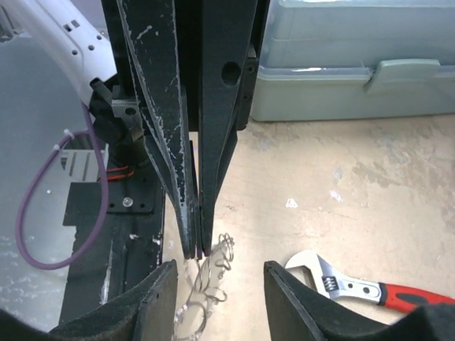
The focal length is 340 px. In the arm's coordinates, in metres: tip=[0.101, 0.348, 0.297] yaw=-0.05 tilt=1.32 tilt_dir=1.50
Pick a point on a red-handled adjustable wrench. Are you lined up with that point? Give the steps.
Red-handled adjustable wrench: at (396, 297)
Where the gripper would land if lowered straight down: (201, 336)
Error right in the image ≈ 0.239 m
Error up in the image ≈ 0.043 m
Image right, in the arm's axes = (cos(yaw), sin(yaw)) = (cos(-0.05), sin(-0.05)) = (0.999, -0.050)
Image up, in the arm's axes = (-sin(yaw), cos(yaw)) = (0.050, 0.999)
Move = error right × image right + error up × image up = 0.239 × (0.999, -0.050) + 0.043 × (0.050, 0.999) = (0.241, 0.031) m
Goal = tip + move = (0.101, 0.348) + (0.241, 0.031) = (0.342, 0.379) m
Length of the move = √(0.241² + 0.031²) = 0.243 m
Lined up (within 0.02 m)? 0.243 ≥ 0.02, so no
